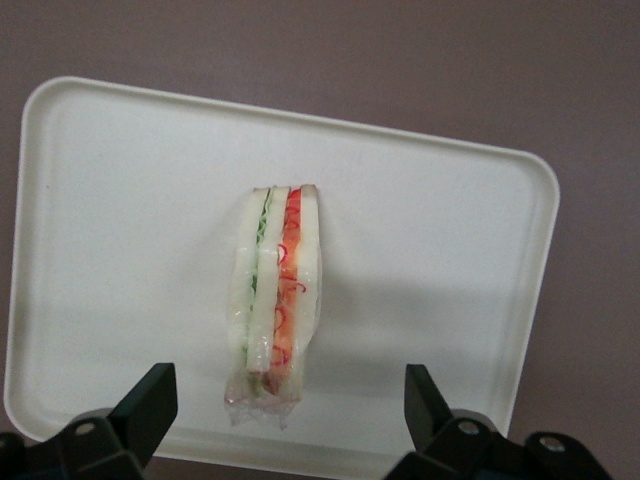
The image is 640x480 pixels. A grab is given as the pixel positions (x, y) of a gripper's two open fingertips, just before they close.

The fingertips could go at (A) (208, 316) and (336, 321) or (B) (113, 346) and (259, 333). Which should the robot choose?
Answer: A

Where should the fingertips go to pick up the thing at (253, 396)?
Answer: [[203, 313], [340, 324]]

